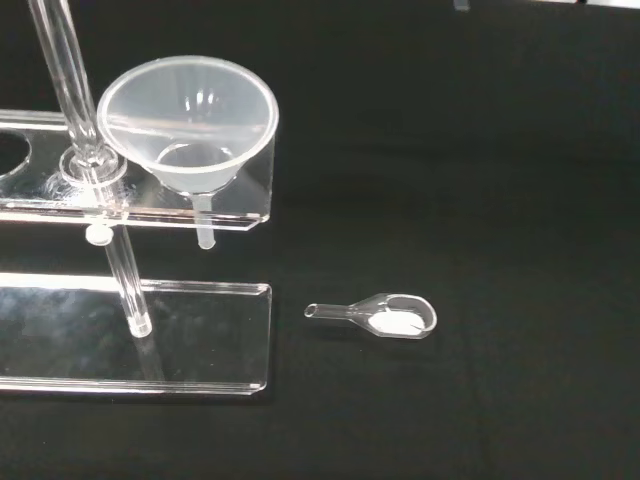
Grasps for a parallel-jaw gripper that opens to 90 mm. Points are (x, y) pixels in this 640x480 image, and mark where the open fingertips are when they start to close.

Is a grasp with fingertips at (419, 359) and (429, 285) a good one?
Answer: Yes

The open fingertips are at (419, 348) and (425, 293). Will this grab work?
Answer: Yes

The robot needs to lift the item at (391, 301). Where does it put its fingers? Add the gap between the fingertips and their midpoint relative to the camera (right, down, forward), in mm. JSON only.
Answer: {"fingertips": [[372, 340], [379, 286]], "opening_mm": 53, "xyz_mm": [44, 59, 502]}

